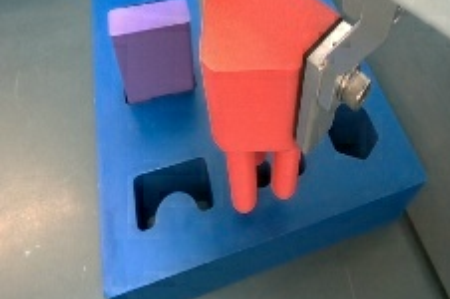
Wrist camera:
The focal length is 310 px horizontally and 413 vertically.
Operator: Determine whether the purple cube seen at 152,40 is wider than 0.09 m. Return a boolean.
Robot: False
Operator: How far is the blue board seen at 363,176 from where the picture was taken? (in metres) Number only.
Robot: 0.227
Operator: How much distance separates the camera from the purple cube seen at 152,40? (in metres) Number only.
Robot: 0.210
